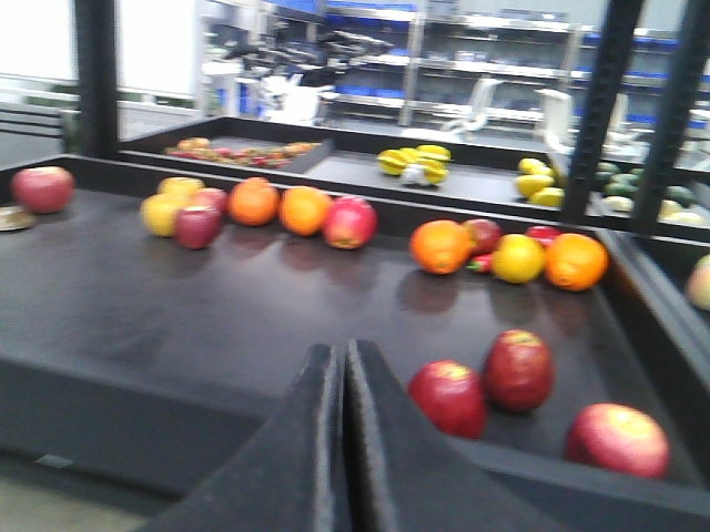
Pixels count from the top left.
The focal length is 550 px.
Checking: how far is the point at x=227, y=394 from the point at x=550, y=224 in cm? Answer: 76.8 cm
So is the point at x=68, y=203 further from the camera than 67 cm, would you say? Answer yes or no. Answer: yes
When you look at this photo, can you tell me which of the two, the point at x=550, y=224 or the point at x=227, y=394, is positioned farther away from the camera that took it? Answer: the point at x=550, y=224
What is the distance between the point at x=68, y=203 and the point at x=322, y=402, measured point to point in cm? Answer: 115.3 cm
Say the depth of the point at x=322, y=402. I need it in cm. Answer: 9.2 cm
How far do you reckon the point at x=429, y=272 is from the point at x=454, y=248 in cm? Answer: 6.1 cm
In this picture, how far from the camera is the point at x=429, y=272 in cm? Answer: 92.3 cm
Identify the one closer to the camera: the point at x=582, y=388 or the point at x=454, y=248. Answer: the point at x=582, y=388
